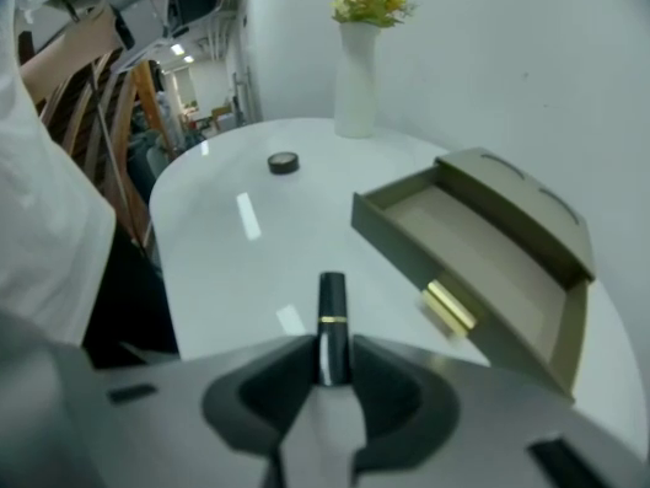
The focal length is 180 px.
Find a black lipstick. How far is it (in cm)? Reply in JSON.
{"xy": [331, 306], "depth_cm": 12.5}
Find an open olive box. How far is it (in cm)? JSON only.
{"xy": [488, 244], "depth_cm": 16.9}
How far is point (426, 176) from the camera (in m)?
0.216
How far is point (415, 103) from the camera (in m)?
0.403
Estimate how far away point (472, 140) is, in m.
0.320
